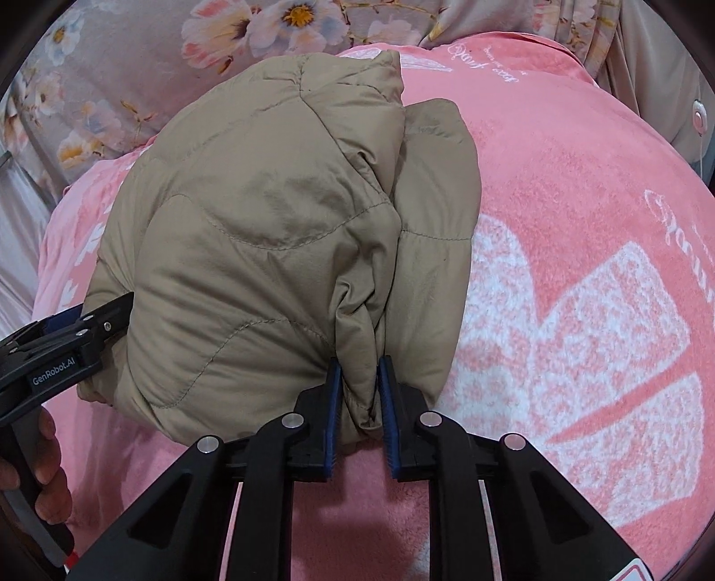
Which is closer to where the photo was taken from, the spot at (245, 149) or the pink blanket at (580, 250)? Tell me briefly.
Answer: The closer one is the spot at (245, 149).
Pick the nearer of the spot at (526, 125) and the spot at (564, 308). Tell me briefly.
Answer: The spot at (564, 308), I think.
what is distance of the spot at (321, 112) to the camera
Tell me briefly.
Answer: Estimated at 0.110 metres.
